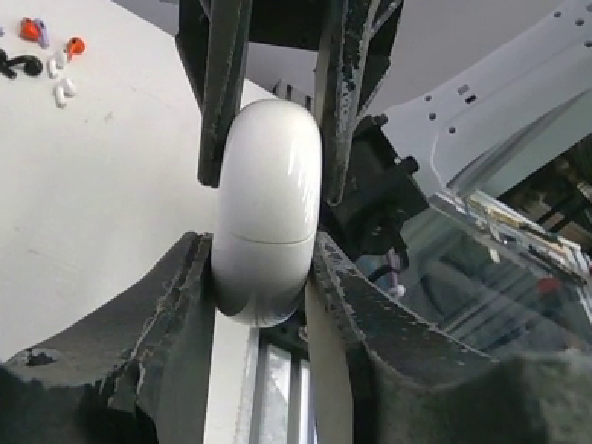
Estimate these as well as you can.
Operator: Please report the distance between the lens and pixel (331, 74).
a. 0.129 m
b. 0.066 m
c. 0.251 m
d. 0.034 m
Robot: a.
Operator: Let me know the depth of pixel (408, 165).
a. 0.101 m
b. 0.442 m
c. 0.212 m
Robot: b.
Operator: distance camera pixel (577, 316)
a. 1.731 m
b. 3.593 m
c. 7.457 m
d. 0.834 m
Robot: d.
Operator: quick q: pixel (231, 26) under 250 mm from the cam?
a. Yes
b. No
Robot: a.
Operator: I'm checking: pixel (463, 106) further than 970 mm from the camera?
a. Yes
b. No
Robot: b.
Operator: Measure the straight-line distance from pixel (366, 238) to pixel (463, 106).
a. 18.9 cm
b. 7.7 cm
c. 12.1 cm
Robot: c.
